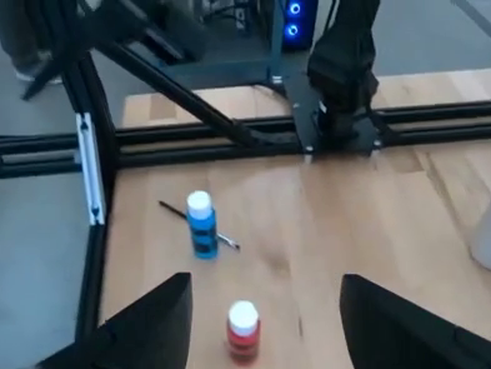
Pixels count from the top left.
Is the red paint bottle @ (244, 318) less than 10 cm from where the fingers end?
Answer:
no
